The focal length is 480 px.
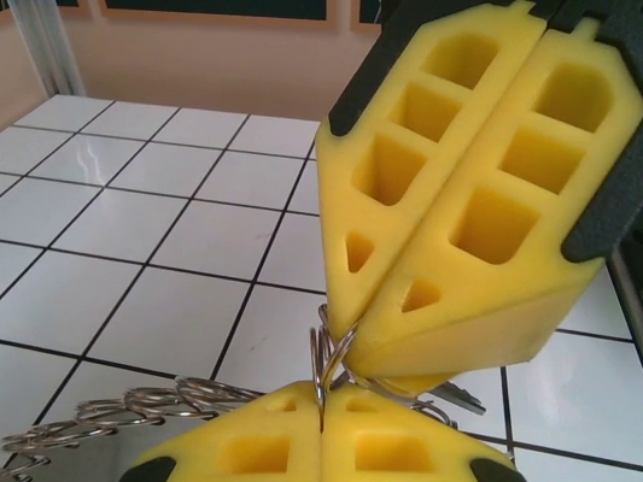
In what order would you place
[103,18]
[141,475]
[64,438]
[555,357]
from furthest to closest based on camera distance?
[103,18]
[555,357]
[64,438]
[141,475]

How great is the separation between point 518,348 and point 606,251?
0.025 meters

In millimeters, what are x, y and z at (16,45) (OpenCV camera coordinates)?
(-425, -273, 648)

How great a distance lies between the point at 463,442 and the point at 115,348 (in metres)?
0.337

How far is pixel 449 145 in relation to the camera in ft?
0.255

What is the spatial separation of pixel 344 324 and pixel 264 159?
49.1cm

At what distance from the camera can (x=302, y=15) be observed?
597 millimetres

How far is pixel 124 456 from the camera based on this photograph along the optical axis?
30.1 centimetres

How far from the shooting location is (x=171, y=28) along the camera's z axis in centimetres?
64.2

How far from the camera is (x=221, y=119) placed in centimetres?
62.3

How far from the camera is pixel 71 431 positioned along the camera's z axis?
0.309 metres

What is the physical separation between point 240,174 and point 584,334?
36.4 centimetres

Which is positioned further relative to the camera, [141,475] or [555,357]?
[555,357]

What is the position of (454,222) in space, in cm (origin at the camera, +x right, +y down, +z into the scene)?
(2.1, -0.3, 7.5)

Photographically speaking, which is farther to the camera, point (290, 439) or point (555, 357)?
point (555, 357)

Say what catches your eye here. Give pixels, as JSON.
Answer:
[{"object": "keyring", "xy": [331, 356]}]

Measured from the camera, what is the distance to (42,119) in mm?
622

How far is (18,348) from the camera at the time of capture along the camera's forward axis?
0.352 m
